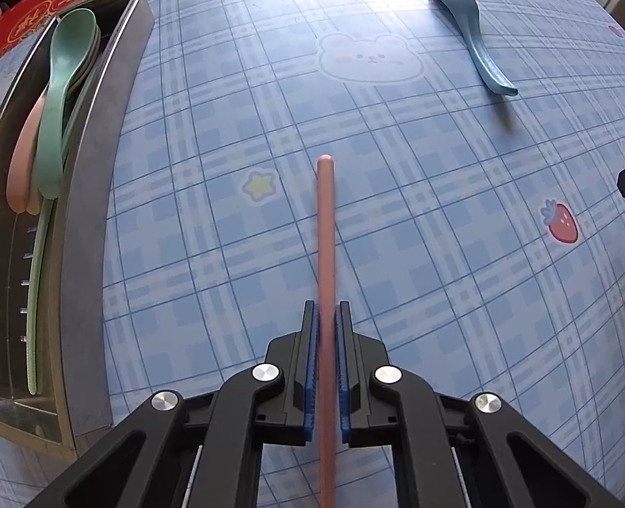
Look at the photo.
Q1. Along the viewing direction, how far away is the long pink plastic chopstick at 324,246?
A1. Looks like 13.9 cm.

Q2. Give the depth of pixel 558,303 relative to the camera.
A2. Roughly 13.3 cm from the viewpoint.

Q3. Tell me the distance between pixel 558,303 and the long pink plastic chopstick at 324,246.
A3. 12.6 cm or so.

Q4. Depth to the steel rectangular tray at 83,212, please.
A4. Maybe 11.7 cm.

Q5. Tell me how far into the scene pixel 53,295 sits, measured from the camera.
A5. Close to 9.3 cm.

